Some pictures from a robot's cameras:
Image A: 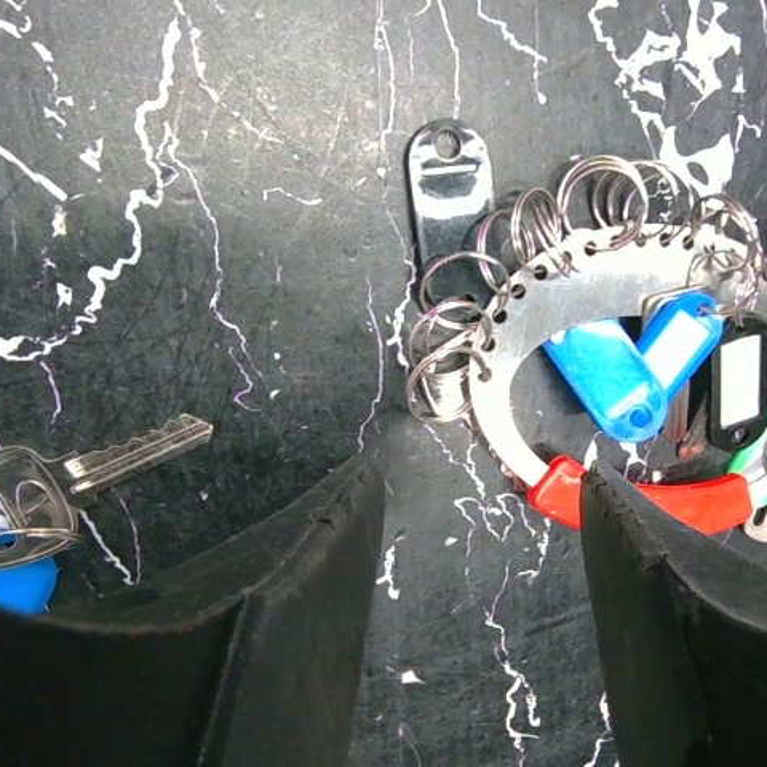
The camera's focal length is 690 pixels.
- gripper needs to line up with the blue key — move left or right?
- Right
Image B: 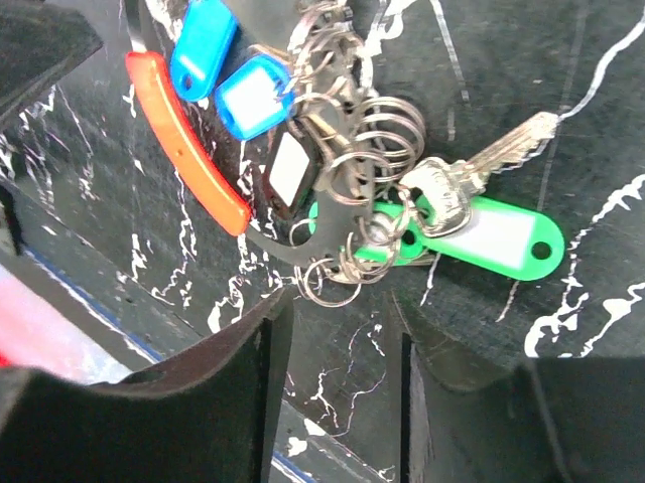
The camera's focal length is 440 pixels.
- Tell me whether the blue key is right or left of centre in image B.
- Left
